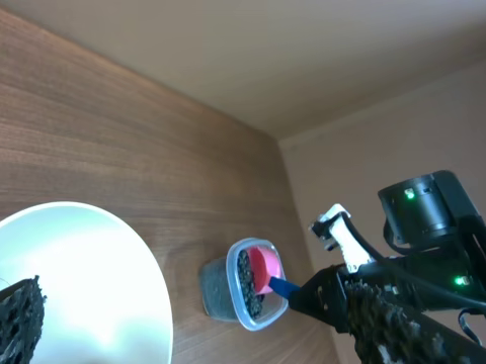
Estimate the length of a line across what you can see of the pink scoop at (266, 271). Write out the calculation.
True size ≈ 6.7 cm
Endpoints: (261, 247), (271, 291)
Apparent size = √((271 − 261)² + (291 − 247)²) = 45 px
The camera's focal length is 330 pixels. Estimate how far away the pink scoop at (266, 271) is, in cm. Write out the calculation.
Depth = focal length × true size / apparent size = 330 × 6.7 / 45 = 49.1 cm
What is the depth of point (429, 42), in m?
0.604
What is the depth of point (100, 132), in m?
0.412
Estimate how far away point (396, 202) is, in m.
0.341
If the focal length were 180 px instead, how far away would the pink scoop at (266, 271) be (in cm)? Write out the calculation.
Depth = focal length × true size / apparent size = 180 × 6.7 / 45 = 26.8 cm
